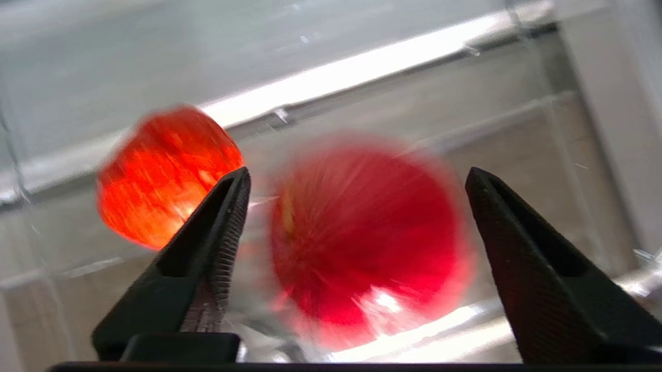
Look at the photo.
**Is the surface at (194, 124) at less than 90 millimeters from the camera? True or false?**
false

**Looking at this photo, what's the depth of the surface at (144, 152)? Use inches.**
The camera is 6.2 inches from the surface at (144, 152).

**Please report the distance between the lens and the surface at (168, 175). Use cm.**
Estimated at 16.0 centimeters.

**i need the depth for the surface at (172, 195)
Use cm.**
Roughly 16.2 centimeters.

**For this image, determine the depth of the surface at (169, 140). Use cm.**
Approximately 16.1 centimeters.

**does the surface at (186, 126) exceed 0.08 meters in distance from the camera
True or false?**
true

